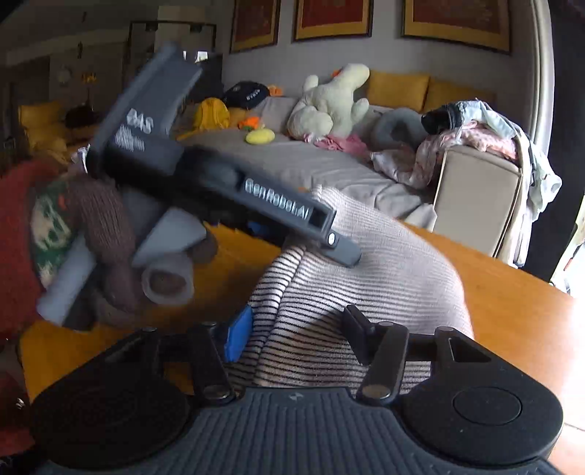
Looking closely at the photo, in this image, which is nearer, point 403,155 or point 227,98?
point 403,155

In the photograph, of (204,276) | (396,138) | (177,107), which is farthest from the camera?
(396,138)

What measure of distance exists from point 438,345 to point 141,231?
6.50 inches

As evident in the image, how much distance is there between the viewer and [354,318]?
113mm

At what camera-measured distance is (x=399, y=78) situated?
1.271 meters

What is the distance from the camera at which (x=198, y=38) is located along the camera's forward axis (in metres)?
2.178

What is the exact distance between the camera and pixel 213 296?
25.1 centimetres

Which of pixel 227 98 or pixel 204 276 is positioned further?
pixel 227 98

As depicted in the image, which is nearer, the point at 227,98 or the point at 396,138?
the point at 396,138

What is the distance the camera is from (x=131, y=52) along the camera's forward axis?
2.193 metres

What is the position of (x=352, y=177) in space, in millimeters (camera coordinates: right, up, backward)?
(207, 257, -955)

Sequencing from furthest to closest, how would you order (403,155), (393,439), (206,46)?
(206,46), (403,155), (393,439)

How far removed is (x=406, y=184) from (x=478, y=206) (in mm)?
276

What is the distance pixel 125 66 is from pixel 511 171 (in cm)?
376.1

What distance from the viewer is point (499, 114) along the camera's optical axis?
0.565 meters

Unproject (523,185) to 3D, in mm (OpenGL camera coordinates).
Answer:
(653, 177, -562)

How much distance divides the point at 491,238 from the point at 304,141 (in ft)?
3.597

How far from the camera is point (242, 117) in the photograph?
1.897 meters

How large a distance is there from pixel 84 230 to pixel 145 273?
0.047 metres

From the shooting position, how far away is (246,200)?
5.19 inches

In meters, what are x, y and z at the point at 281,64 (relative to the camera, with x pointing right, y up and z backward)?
(-0.115, 1.513, -1.880)

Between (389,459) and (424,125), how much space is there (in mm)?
964

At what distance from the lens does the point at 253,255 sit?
319mm
